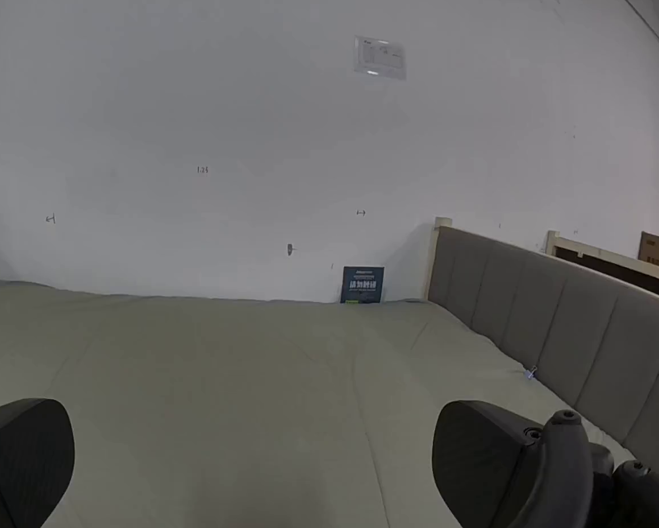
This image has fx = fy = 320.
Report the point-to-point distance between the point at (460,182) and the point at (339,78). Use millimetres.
About 666 millimeters apart.
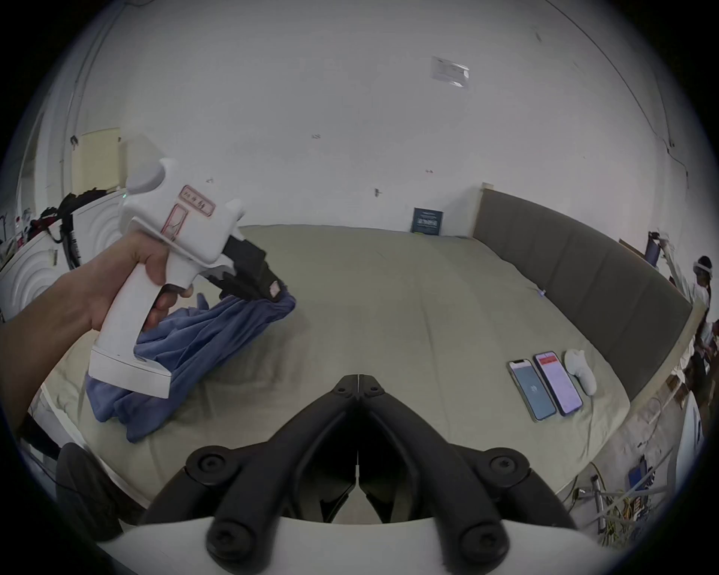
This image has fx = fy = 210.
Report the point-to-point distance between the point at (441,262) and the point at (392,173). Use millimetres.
About 593 millimeters apart.
